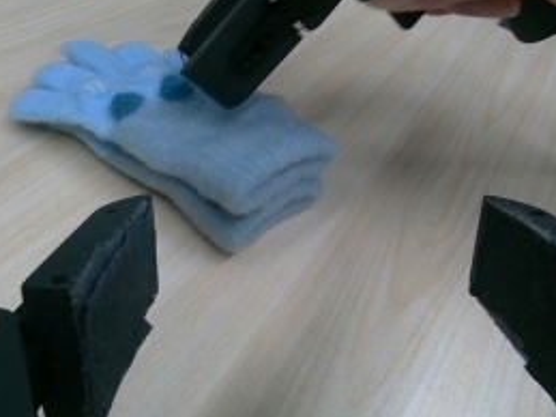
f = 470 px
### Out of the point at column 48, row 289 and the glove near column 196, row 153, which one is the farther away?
The glove near column 196, row 153 is deeper.

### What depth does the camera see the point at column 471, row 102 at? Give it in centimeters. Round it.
29 centimeters.

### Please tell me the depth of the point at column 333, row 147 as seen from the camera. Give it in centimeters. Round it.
Roughly 19 centimeters from the viewpoint.

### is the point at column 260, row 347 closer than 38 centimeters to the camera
Yes.

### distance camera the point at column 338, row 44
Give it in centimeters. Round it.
Roughly 30 centimeters.

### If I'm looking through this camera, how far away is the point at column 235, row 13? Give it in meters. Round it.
0.15 meters from the camera.

